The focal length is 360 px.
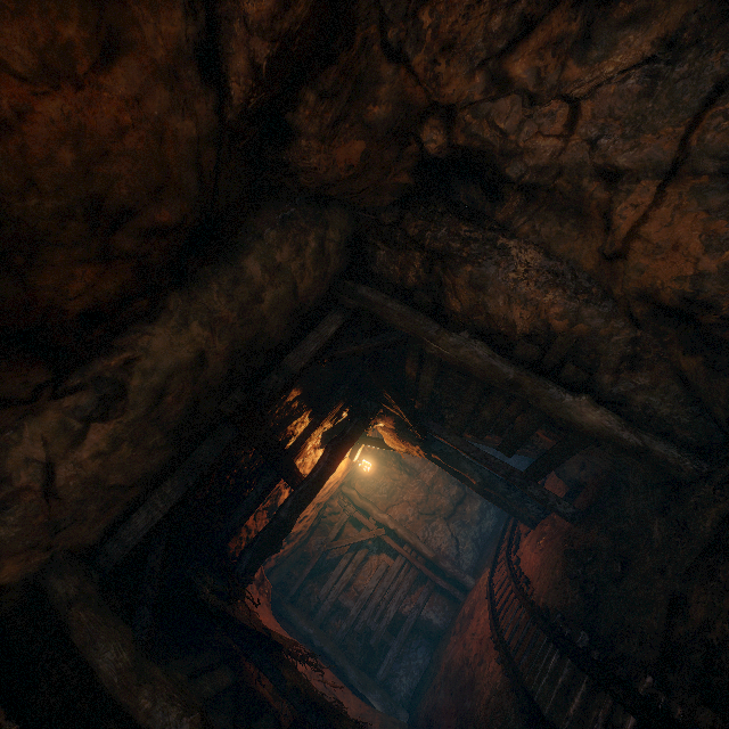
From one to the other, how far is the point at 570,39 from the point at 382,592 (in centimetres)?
1173

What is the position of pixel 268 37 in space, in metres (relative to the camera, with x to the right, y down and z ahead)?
(-0.73, -2.48, 2.76)

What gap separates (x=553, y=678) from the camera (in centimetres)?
377

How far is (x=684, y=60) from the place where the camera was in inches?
115

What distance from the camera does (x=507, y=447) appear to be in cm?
561

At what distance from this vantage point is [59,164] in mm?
2285

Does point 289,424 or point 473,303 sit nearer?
point 473,303

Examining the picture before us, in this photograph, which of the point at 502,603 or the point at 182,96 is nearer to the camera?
the point at 182,96

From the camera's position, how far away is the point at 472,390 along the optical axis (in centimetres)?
501

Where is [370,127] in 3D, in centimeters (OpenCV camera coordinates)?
(6, -235, 361)

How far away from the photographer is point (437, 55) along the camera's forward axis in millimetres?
3354

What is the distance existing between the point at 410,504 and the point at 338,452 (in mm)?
6441

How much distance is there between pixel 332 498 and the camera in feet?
36.7

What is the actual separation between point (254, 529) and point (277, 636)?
86.2 inches

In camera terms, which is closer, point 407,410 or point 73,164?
point 73,164

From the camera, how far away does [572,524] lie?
568cm

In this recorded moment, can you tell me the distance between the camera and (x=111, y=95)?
2340 mm

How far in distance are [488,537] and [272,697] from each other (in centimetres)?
836

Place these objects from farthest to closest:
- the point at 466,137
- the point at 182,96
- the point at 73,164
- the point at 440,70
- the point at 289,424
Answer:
1. the point at 289,424
2. the point at 466,137
3. the point at 440,70
4. the point at 182,96
5. the point at 73,164

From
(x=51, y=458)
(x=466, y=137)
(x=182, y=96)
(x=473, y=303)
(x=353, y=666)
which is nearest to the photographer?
(x=182, y=96)

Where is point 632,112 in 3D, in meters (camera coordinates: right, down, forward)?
(2.32, -2.18, 3.15)

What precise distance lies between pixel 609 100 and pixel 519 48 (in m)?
0.94

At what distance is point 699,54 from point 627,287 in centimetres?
181
